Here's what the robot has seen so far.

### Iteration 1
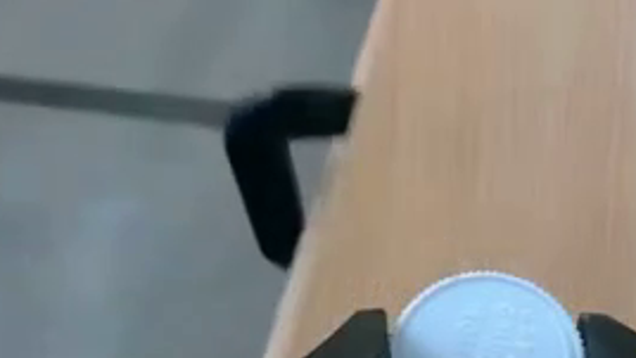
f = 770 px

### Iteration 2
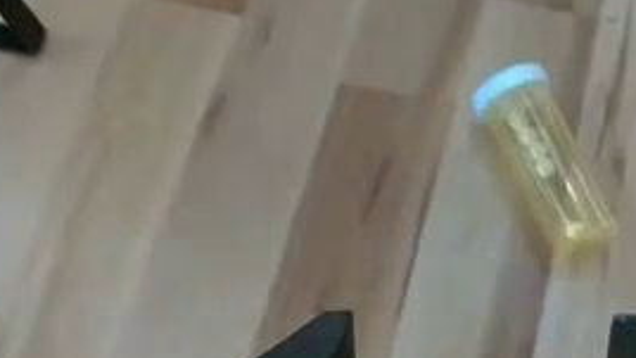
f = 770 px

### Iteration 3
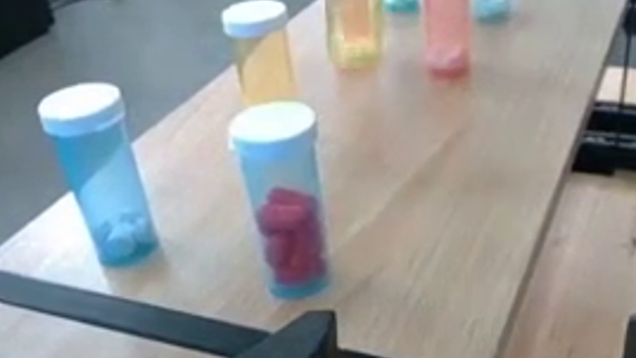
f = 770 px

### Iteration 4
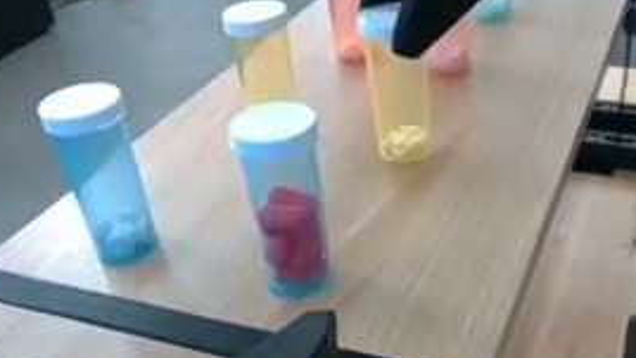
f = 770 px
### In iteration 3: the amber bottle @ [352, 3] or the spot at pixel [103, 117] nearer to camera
Going with the spot at pixel [103, 117].

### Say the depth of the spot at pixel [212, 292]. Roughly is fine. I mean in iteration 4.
Around 26 cm.

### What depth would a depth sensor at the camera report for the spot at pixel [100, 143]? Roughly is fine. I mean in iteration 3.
Estimated at 26 cm.

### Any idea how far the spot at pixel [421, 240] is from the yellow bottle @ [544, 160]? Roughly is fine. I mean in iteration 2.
My estimate is 5 cm.

